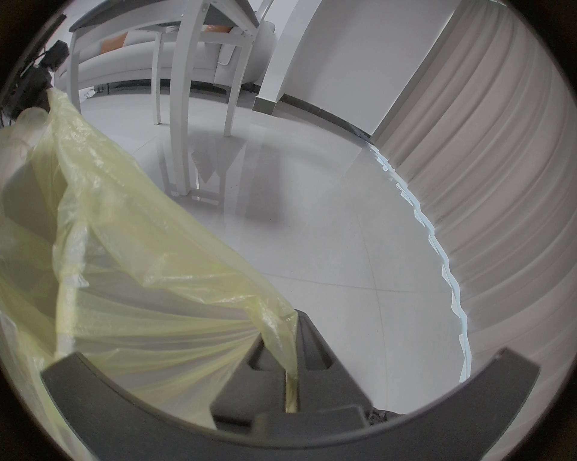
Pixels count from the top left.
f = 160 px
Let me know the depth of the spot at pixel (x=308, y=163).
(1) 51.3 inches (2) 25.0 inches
(2)
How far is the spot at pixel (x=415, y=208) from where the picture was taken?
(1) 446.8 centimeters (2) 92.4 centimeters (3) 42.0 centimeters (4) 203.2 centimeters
(2)
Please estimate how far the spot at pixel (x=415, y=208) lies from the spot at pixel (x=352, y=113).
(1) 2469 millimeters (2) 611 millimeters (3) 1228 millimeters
(3)
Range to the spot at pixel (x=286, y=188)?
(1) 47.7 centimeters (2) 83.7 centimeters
(1)
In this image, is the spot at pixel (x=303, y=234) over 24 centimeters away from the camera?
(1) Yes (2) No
(1)
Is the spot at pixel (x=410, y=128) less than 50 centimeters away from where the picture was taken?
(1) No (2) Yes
(1)
